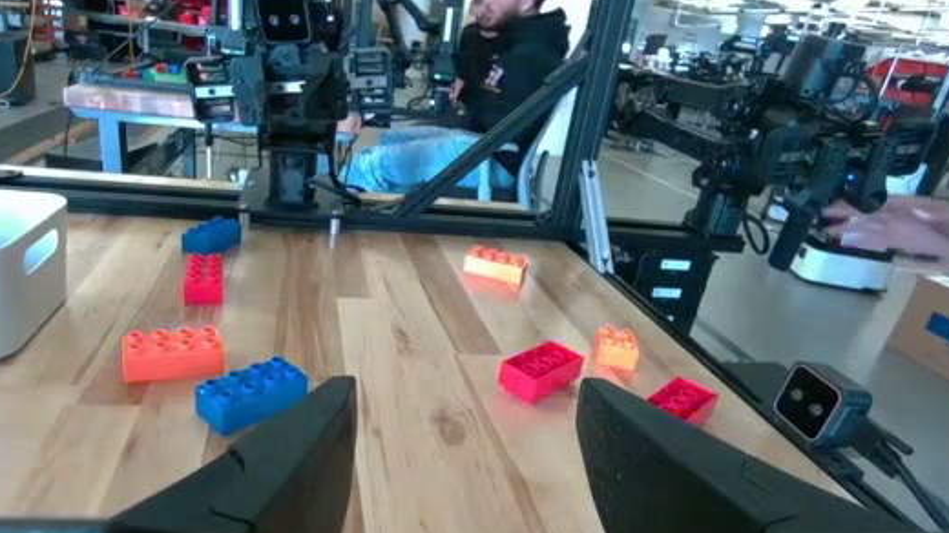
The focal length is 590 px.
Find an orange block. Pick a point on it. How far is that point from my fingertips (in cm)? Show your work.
Where the fingertips would meet: pixel (478, 408), depth ~ 11.0 cm
Orange block: pixel (166, 355), depth ~ 39.7 cm
Forward = object depth - fingertip depth = 39.7 - 11.0 = 28.7 cm
Right of the fingertips ~ -18.3 cm
Down from the fingertips ~ 1.5 cm
Total distance = sqrt(forward**2 + right**2 + down**2) = sqrt(28.7**2 + (-18.3)**2 + 1.5**2) = 34.1 cm
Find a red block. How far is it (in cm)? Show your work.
Position in the image: (542, 369)
Opposite edges: (531, 351), (552, 392)
Size in pixels = sqrt((552 - 531)**2 + (392 - 351)**2) = 46 px
Actual size ~ 3.4 cm
Distance = focal length * actual size / size in pixels = 590 * 3.4 / 46 = 43.6 cm
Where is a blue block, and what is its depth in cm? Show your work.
Position in the image: (256, 391)
Opposite edges: (200, 415), (301, 374)
Size in pixels = sqrt((301 - 200)**2 + (415 - 374)**2) = 109 px
Actual size ~ 6.7 cm
Distance = focal length * actual size / size in pixels = 590 * 6.7 / 109 = 36.3 cm
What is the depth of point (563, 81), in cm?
71.4
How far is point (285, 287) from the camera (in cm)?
56.2
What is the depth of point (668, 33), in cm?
352.8
